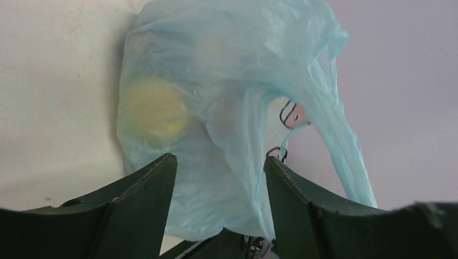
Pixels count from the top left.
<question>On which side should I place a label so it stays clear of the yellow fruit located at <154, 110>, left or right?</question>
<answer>right</answer>
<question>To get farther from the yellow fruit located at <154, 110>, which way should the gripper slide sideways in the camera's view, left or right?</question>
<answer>right</answer>
